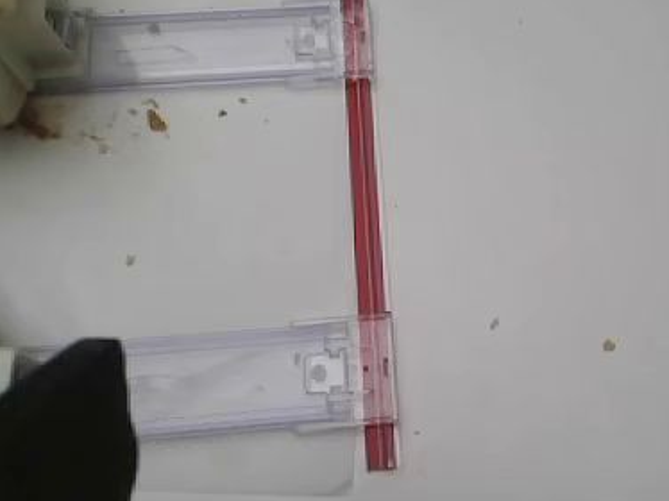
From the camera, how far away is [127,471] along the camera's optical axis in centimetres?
12.5

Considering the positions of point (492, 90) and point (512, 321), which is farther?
point (492, 90)

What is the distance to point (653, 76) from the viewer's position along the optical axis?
348 millimetres

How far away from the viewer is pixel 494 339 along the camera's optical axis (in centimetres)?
32.1

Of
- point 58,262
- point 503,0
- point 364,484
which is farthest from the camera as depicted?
point 503,0

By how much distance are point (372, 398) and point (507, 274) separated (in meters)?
0.067

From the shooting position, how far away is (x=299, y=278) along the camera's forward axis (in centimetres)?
33.3

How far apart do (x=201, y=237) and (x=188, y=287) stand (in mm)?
20

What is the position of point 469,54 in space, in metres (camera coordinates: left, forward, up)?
(-0.056, 0.357, 0.082)

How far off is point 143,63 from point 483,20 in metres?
0.142

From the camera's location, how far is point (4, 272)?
34.1 cm

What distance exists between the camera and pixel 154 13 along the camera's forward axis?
1.216 ft

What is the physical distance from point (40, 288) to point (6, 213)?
0.111 ft

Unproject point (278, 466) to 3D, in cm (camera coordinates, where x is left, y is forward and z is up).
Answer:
(1.9, 31.4, -7.3)

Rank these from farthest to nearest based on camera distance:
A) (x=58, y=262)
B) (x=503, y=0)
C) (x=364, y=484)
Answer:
(x=503, y=0) → (x=58, y=262) → (x=364, y=484)

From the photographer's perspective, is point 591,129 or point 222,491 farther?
point 591,129

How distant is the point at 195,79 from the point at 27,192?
77mm

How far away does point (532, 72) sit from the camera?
352mm

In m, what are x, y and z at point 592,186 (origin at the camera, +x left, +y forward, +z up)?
(-0.102, 0.336, 0.025)

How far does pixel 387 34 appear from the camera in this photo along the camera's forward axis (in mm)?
362

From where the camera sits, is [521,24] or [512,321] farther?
[521,24]

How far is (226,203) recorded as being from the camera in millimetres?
344

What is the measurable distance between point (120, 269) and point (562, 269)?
0.165 metres
